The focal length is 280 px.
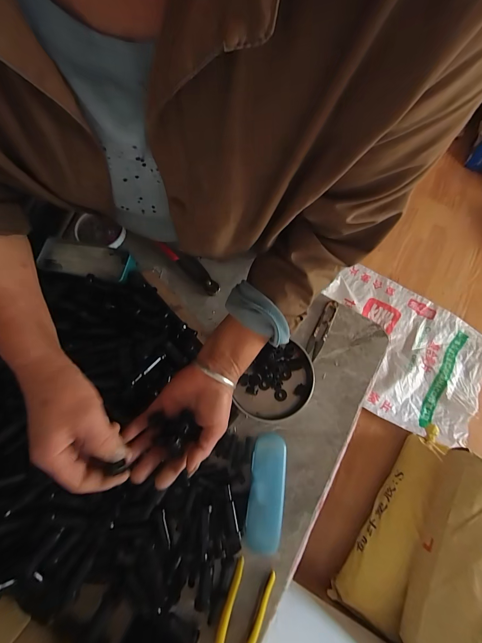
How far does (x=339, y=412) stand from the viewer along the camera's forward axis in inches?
18.35

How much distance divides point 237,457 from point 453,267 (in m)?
1.722

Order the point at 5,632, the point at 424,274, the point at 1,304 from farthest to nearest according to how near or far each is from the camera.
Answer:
the point at 424,274, the point at 5,632, the point at 1,304

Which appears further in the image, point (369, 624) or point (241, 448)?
point (369, 624)

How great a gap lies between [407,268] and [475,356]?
53.8 cm

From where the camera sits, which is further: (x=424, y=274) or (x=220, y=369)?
(x=424, y=274)

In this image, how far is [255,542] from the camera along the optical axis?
1.268 feet

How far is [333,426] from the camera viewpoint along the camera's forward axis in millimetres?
460

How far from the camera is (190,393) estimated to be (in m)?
0.327

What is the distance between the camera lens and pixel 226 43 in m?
0.118

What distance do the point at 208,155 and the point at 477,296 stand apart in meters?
1.865

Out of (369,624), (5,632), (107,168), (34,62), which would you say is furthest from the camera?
(369,624)

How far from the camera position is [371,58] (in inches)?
4.80

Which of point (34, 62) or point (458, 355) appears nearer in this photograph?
point (34, 62)

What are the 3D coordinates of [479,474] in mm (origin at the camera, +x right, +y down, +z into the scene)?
(766, 492, 900)

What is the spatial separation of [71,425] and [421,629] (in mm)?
1194

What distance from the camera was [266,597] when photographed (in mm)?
381

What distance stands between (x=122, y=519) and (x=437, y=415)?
56.32 inches

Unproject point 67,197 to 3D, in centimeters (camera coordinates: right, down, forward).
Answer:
(-15.5, -11.1, 25.1)

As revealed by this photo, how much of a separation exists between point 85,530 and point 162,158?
0.468 metres

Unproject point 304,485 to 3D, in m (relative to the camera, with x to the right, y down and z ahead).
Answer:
(0.098, 0.253, 0.432)

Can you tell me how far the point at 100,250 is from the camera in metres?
0.517

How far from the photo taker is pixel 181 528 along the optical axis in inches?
15.81
